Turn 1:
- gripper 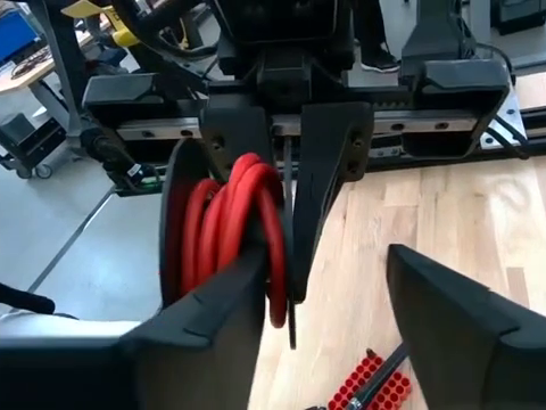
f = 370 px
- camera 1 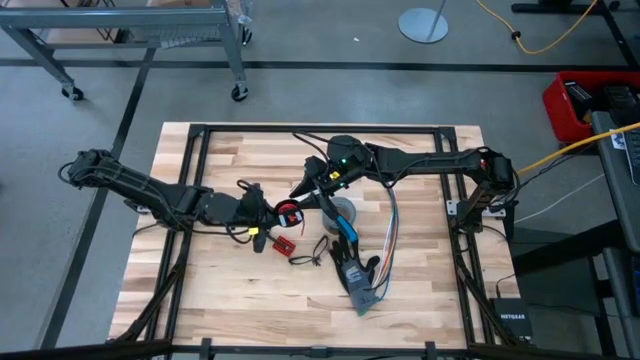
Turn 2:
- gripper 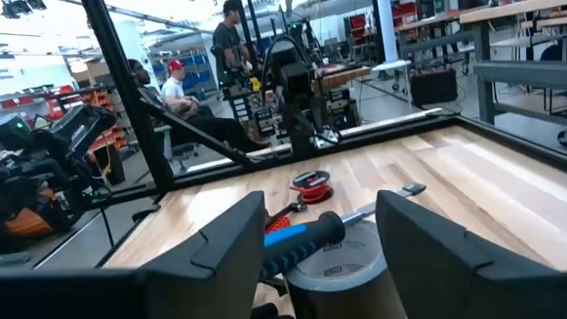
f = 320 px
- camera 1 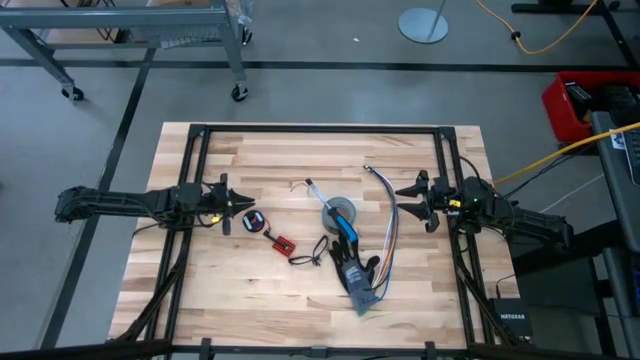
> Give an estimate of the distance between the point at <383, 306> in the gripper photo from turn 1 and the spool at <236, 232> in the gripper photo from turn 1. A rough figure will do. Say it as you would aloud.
Thirty-two centimetres.
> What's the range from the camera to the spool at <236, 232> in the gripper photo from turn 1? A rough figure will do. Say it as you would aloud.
Ten centimetres.
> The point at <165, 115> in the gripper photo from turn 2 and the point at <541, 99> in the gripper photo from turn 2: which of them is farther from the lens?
The point at <541, 99> in the gripper photo from turn 2.
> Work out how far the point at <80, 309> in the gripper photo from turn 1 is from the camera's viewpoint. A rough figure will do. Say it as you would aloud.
One hundred eighty-seven centimetres.
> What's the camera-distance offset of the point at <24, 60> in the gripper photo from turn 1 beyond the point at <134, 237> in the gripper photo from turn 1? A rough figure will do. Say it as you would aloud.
Seventy-five centimetres.
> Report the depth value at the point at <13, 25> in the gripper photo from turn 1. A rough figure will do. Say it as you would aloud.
Two hundred ninety centimetres.
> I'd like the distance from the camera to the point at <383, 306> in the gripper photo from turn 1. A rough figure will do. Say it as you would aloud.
Thirty-eight centimetres.
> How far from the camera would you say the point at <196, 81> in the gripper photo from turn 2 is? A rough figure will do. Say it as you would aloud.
Five hundred six centimetres.
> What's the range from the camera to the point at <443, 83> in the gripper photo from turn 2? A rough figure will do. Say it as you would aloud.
Three hundred ninety centimetres.
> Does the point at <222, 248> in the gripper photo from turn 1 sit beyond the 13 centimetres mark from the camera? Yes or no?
No.
